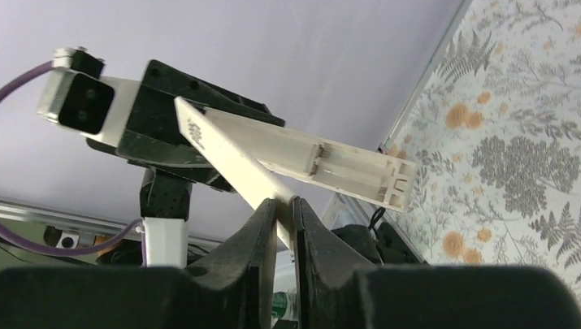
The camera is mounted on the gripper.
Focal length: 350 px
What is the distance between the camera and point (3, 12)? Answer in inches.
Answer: 22.6 in
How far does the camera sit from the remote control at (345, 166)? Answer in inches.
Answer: 8.3 in
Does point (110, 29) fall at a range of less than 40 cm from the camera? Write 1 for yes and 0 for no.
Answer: 0
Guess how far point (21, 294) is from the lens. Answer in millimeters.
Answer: 32 mm
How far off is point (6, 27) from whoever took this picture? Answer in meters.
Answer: 0.583 m
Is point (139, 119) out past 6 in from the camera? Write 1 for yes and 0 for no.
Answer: 1
